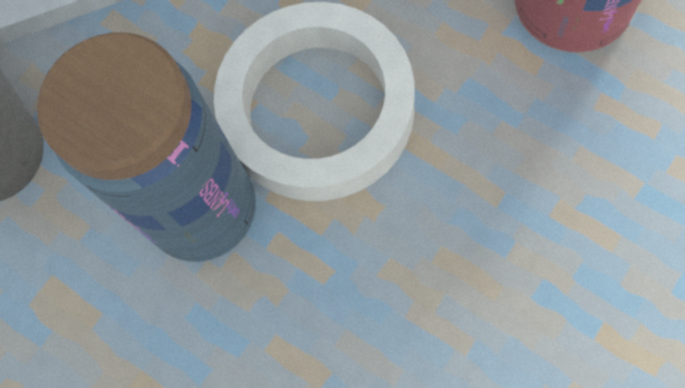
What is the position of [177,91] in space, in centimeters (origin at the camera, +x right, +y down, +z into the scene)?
(-6.1, -3.8, 30.8)

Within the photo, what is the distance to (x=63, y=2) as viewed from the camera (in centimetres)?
47.7

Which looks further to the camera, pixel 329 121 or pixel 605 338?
pixel 329 121

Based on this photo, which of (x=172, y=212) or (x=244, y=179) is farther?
(x=244, y=179)

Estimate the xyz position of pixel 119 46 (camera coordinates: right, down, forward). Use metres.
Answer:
(-0.084, -0.056, 0.315)

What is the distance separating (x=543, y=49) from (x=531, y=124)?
0.148ft

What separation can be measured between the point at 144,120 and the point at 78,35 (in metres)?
0.210

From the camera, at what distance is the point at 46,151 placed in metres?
0.466

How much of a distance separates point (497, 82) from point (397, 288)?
0.420 feet

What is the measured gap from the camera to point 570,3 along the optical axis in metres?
0.411

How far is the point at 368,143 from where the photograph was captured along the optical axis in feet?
1.401

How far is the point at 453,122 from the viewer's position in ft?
1.485

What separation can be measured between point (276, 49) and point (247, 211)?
0.317 feet

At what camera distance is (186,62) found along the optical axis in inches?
18.74

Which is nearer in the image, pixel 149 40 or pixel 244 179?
pixel 149 40

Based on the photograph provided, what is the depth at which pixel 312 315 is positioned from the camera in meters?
0.427

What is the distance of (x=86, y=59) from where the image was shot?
31.5 centimetres
